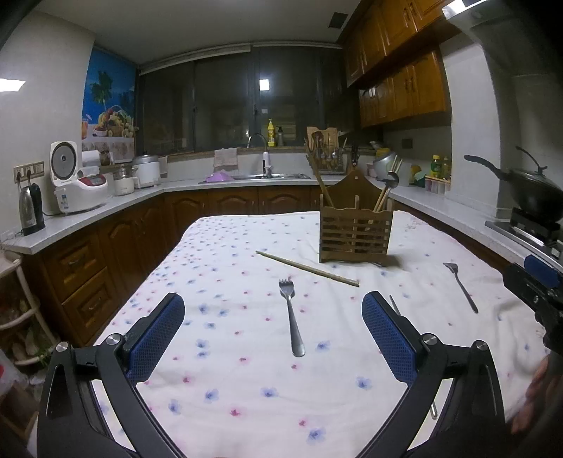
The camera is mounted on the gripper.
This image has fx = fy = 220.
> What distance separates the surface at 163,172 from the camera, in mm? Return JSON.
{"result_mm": 1929}
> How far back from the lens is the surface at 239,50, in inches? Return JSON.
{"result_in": 64.9}
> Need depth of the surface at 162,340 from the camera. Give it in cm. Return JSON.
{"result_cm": 7.9}
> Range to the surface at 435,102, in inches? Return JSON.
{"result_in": 29.3}
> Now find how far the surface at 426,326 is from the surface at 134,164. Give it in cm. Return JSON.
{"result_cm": 202.2}
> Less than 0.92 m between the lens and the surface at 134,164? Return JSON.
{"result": false}
